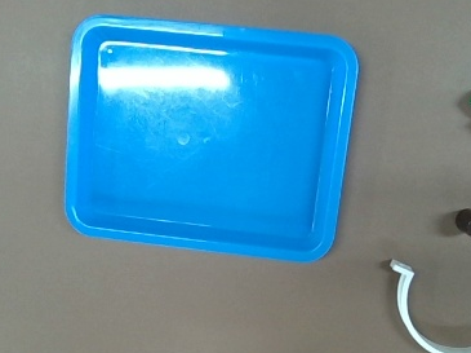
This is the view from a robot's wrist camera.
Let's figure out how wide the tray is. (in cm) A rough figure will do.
33 cm.
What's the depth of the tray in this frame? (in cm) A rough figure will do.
62 cm.
